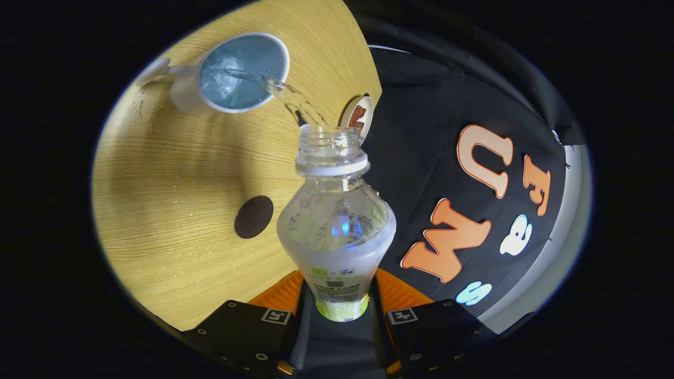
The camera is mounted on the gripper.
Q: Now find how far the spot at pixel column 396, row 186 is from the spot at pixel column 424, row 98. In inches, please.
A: 18.9 inches
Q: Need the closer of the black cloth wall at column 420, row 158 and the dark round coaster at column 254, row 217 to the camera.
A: the dark round coaster
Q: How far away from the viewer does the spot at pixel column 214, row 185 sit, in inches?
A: 8.0 inches
